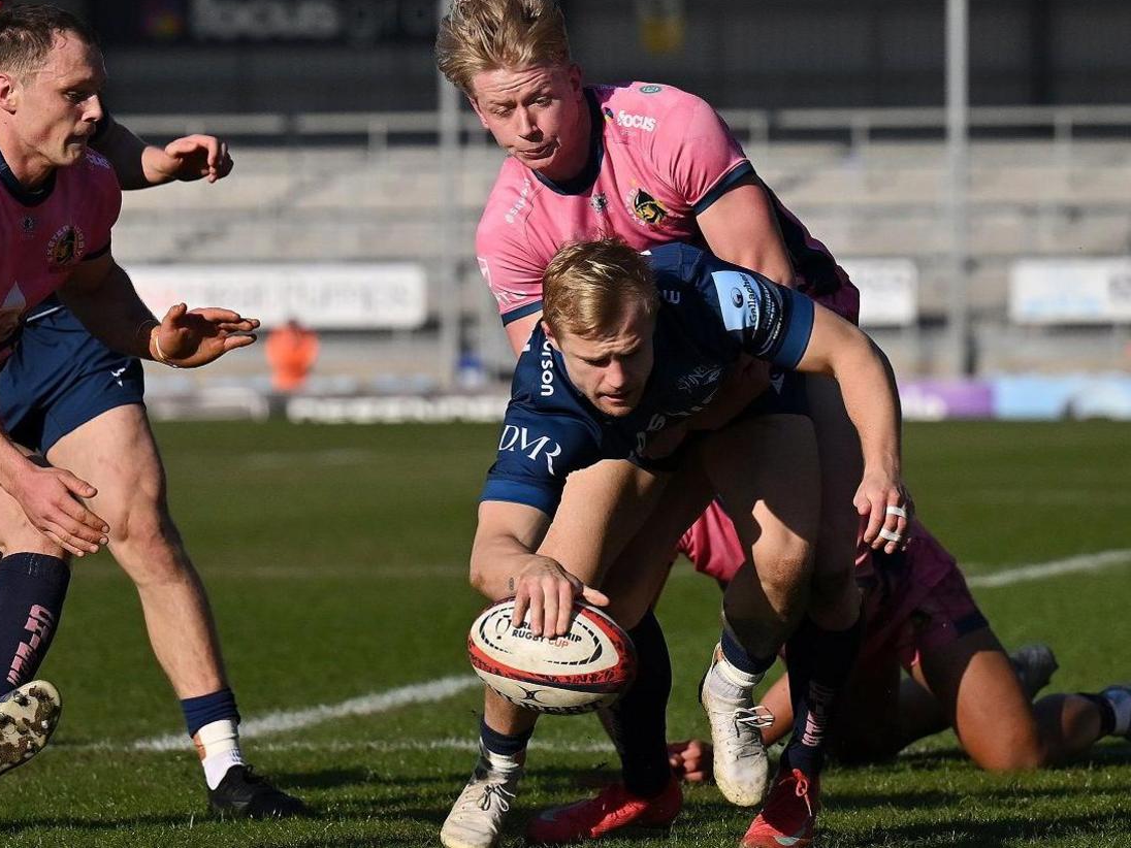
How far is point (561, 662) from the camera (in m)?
8.437
